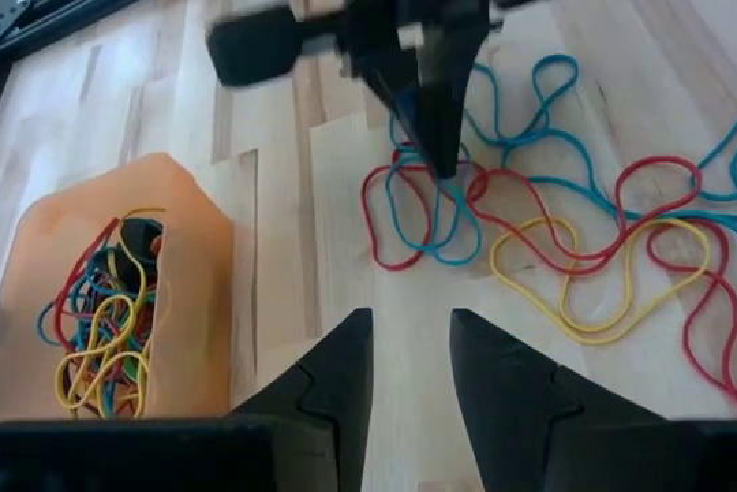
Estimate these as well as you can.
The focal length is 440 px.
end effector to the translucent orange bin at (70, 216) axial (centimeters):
19.5
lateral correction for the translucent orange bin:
left
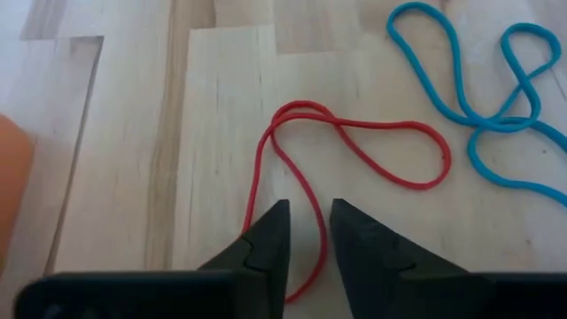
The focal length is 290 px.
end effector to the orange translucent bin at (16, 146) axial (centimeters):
1.1
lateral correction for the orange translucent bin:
left
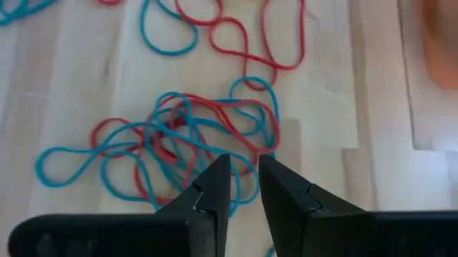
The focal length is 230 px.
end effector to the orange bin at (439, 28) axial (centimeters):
9.7
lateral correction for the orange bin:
right
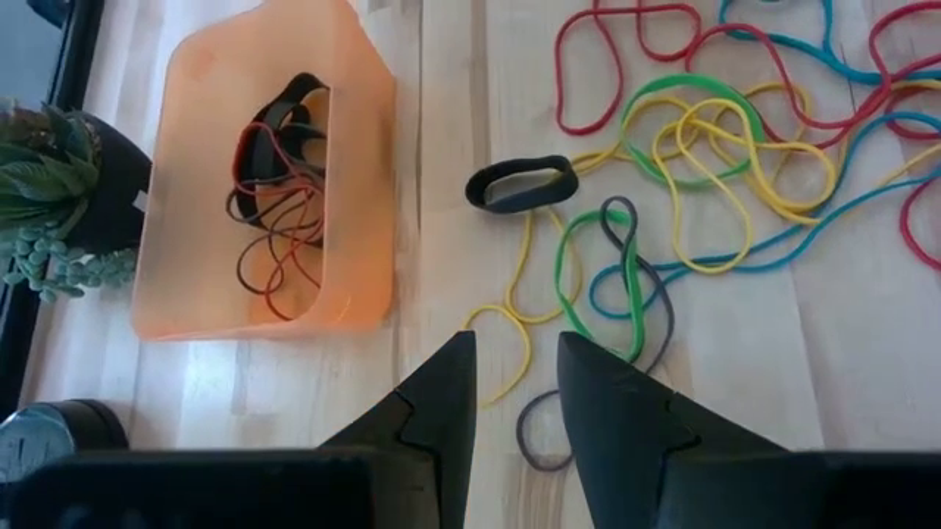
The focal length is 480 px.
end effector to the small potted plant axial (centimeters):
19.5
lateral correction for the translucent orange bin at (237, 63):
left
